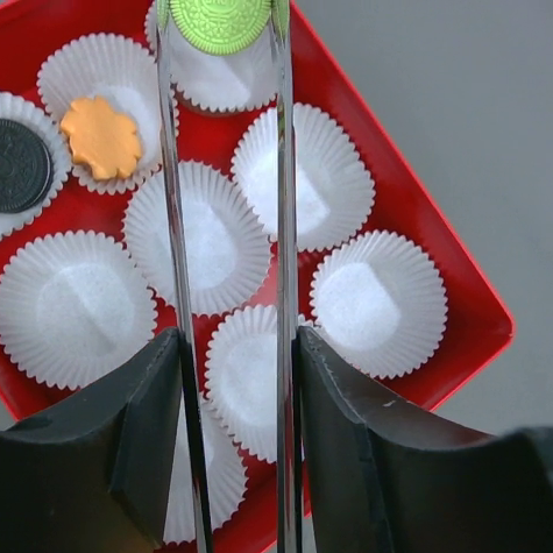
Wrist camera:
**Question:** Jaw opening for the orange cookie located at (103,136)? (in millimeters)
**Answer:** 43 mm

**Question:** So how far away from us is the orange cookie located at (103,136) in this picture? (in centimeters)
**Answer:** 23.2 cm

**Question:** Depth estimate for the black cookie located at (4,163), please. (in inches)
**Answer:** 8.8 in

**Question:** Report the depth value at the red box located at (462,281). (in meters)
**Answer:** 0.221 m

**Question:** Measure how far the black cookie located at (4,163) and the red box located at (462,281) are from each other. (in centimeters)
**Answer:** 23.3 cm

